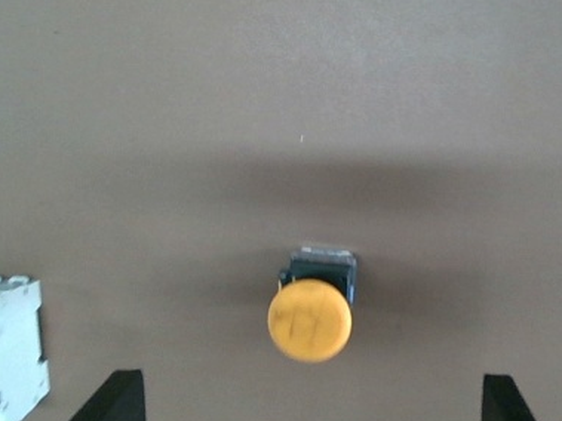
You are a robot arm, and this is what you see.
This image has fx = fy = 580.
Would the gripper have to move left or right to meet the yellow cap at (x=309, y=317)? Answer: left
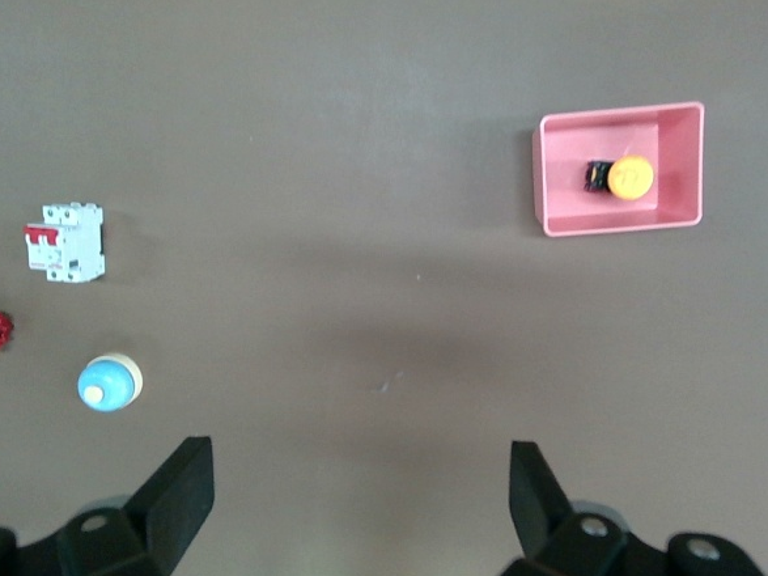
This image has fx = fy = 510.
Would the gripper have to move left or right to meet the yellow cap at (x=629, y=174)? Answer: right
